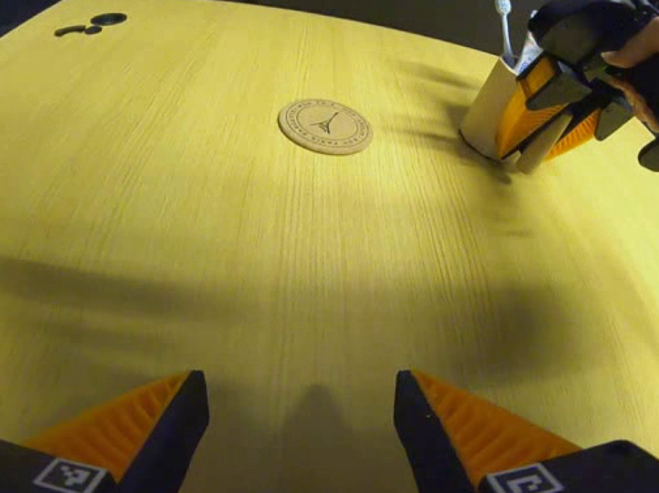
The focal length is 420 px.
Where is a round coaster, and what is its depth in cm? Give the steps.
Pixel: (325, 125)
Edges: (278, 115), (370, 138)
Size in the image = √((370 - 278)² + (138 - 115)²) = 95 px
Actual size ≈ 9.0 cm
Depth = focal length · actual size / size in the image = 420 · 9.0 / 95 = 39.8 cm
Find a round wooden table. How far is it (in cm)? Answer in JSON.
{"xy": [154, 240], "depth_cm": 25.4}
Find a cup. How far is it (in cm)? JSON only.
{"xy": [487, 108], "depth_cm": 37.9}
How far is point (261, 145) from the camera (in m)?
0.348
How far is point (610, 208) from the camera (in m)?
0.397
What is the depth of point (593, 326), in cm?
25.7
